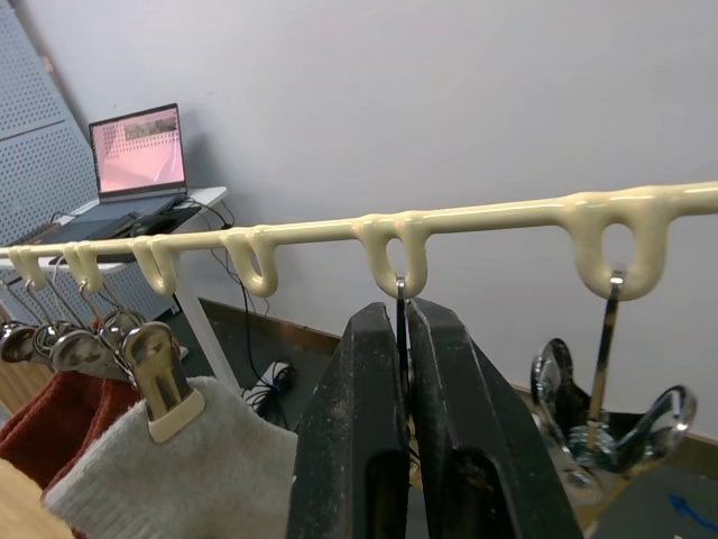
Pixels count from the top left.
proximity winner point (195, 311) vs point (432, 392): Point (432, 392)
proximity winner point (637, 274) vs point (145, 228): Point (637, 274)
proximity winner point (374, 394) vs point (367, 241): Point (374, 394)
range to point (148, 226): 903 mm
